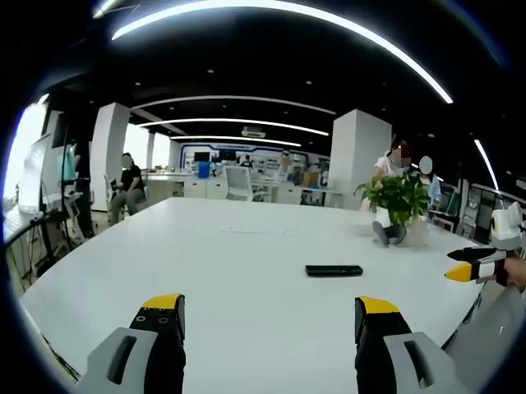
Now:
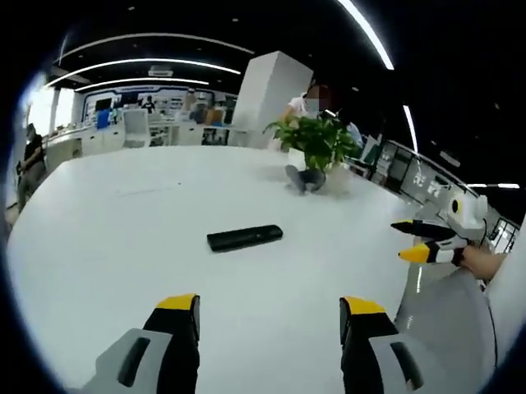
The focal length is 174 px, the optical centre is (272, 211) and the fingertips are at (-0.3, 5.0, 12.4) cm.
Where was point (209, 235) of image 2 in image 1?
[307, 266]
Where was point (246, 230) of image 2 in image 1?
[335, 266]
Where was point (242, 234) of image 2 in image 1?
[332, 268]
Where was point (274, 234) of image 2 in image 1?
[356, 271]
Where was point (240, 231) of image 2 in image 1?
[331, 266]
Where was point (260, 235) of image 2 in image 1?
[344, 270]
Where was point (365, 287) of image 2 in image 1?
[430, 320]
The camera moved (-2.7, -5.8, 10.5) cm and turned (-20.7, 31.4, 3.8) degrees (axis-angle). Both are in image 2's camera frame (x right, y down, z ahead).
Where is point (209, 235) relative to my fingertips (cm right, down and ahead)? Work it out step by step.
Same point in image 1: (307, 266)
Lens distortion: small
Without the rotation = (307, 266) rotated by (20.7, -31.4, -3.8) degrees = (210, 202)
Disparity in y = 202 - 235 = -33 px
Pixels from centre = 202 - 211 = -9 px
Depth = (focal length * move down - pixels from centre * move ahead) / disparity = (174 * (-5.8) - (-9) * 10.5) / (-33) = (-1009.2 - (-94.5)) / (-33) = -914.7 / (-33) = 27.7 cm
Right of the camera ~ -10.7 cm
Down from the camera ~ 4.1 cm
From the fingertips = (right, down, depth) - fingertips = (-10.7, 4.1, 27.7) - (-0.3, 5.0, 12.4) = (-10.4, -0.9, 15.3) cm
Between the fingers? no
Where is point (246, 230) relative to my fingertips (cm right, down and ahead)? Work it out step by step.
Same point in image 1: (335, 266)
Lens distortion: too large to triangulate
Depth by eye ~ 32.8 cm
Right of the camera = (x - centre x) * depth / focal length = (246 - 272) * 32.8 / 174 = -4.9 cm
Down from the camera = (y - centre y) * depth / focal length = (230 - 211) * 32.8 / 174 = 3.6 cm
From the fingertips = (right, down, depth) - fingertips = (-4.9, 3.6, 32.8) - (-0.3, 5.0, 12.4) = (-4.6, -1.4, 20.4) cm
Between the fingers? no
